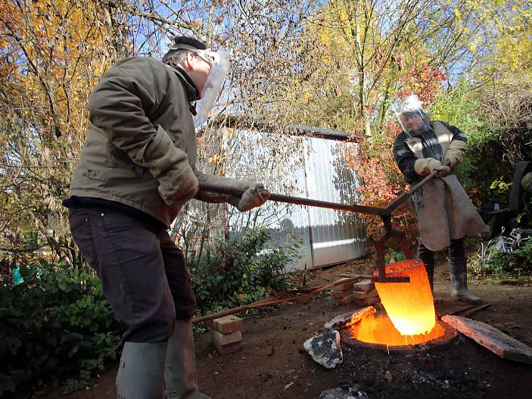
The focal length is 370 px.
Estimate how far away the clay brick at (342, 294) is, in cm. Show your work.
Edges: (329, 292), (351, 293)
True size ≈ 24.9 cm
Size in the image = √((351 - 329)² + (293 - 292)²) = 22 px
Distance = focal length × true size / size in the image = 370 × 24.9 / 22 = 418.8 cm
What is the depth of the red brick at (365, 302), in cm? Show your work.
Edges: (355, 301), (380, 301)
True size ≈ 27.0 cm
Size in the image = 380 - 355 = 25 px
Distance = focal length × true size / size in the image = 370 × 27.0 / 25 = 399.6 cm
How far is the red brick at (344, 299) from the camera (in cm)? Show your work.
Edges: (334, 300), (353, 296)
True size ≈ 21.5 cm
Size in the image = √((353 - 334)² + (300 - 296)²) = 19 px
Distance = focal length × true size / size in the image = 370 × 21.5 / 19 = 418.7 cm
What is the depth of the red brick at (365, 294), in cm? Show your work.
Edges: (353, 296), (377, 293)
True size ≈ 26.3 cm
Size in the image = √((377 - 353)² + (296 - 293)²) = 24 px
Distance = focal length × true size / size in the image = 370 × 26.3 / 24 = 405.5 cm
